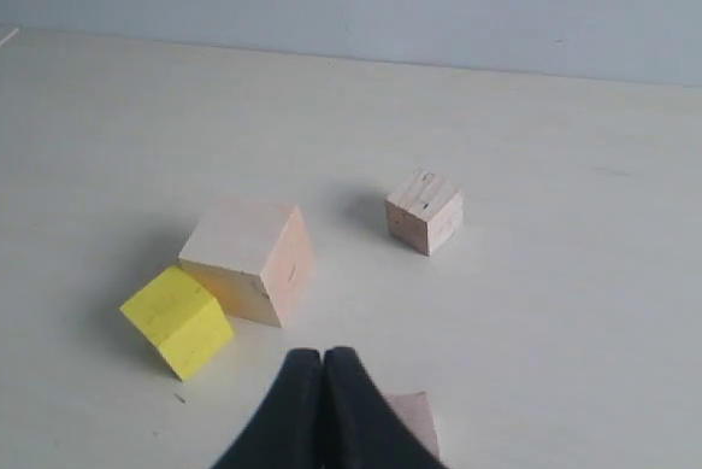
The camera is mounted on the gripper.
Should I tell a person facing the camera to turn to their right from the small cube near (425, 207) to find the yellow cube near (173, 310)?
yes
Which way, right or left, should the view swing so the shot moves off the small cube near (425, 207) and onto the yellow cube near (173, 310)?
left
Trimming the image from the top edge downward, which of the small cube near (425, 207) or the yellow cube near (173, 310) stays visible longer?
the yellow cube
